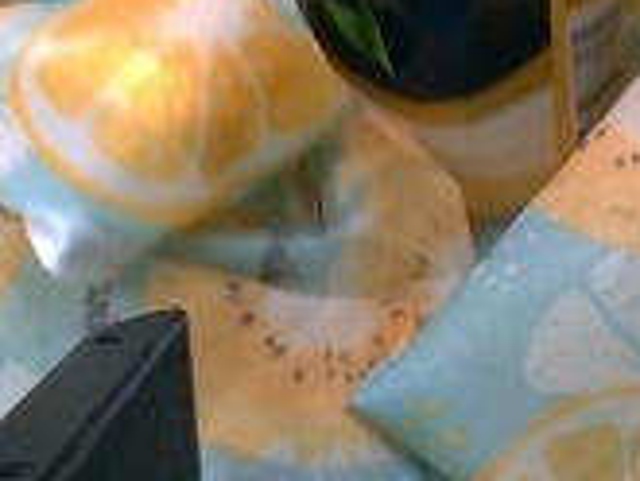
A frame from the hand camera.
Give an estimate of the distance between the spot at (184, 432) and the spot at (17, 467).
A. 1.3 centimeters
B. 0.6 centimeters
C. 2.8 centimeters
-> C. 2.8 centimeters
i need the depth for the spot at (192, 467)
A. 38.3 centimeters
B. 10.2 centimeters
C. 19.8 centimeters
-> B. 10.2 centimeters
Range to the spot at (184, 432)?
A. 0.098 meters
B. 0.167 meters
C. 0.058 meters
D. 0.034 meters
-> A. 0.098 meters
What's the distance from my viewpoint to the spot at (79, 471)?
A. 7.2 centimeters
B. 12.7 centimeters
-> A. 7.2 centimeters
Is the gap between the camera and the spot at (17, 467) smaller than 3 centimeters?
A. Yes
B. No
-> B. No
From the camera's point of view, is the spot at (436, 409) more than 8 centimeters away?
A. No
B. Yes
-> B. Yes
